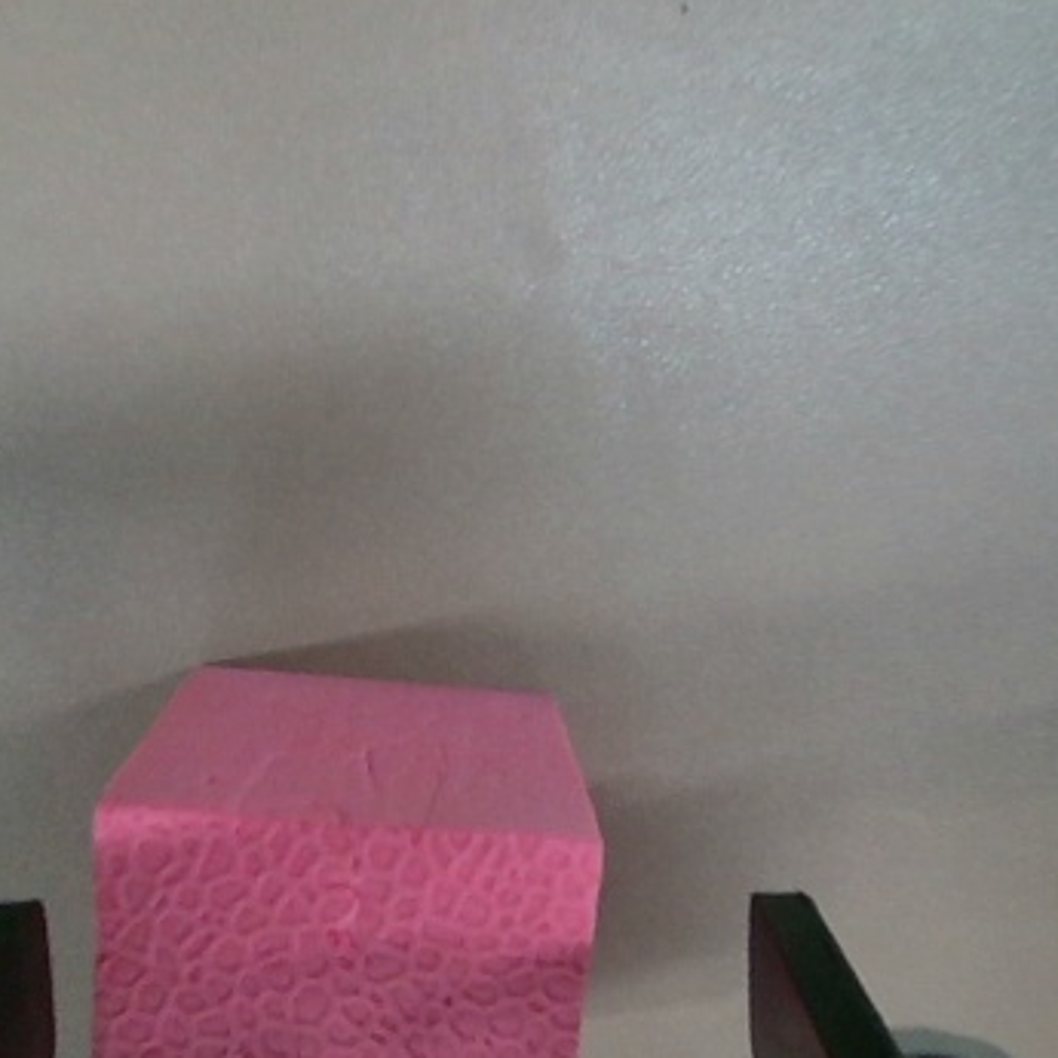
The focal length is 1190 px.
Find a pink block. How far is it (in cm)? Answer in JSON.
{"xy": [354, 866], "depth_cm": 13.8}
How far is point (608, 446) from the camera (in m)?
0.192
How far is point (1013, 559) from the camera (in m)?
0.196
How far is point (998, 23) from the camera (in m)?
0.186
